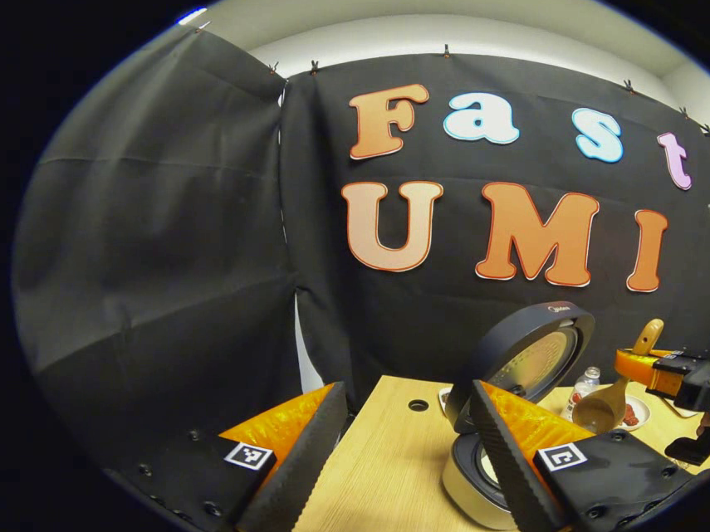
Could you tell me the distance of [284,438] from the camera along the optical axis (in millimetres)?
85

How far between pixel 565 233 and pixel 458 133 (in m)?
0.460

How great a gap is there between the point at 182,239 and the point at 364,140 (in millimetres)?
635

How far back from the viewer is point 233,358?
68.0 cm

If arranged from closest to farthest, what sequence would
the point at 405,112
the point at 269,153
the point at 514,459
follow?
the point at 514,459 < the point at 405,112 < the point at 269,153

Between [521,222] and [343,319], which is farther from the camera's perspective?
[343,319]

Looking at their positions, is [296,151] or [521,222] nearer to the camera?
[521,222]

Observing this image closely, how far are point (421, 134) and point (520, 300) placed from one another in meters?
0.645

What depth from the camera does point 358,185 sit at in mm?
818

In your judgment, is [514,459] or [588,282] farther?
[588,282]

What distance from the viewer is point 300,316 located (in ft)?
3.271

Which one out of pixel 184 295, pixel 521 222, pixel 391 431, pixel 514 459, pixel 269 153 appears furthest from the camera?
pixel 269 153

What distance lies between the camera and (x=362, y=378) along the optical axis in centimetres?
101.7

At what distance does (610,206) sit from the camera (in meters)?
0.483

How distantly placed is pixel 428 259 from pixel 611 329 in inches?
26.34

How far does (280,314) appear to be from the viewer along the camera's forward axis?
90.3 centimetres

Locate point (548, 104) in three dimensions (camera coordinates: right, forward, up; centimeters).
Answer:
(56.5, 51.7, 61.1)

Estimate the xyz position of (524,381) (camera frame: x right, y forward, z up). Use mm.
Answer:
(242, 295, -194)

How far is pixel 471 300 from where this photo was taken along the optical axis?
0.715 m

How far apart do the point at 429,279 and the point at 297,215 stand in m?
0.528

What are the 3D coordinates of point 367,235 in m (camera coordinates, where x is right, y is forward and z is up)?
(0.038, 0.838, 0.111)

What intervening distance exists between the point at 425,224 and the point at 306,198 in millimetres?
445

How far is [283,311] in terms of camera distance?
3.023ft
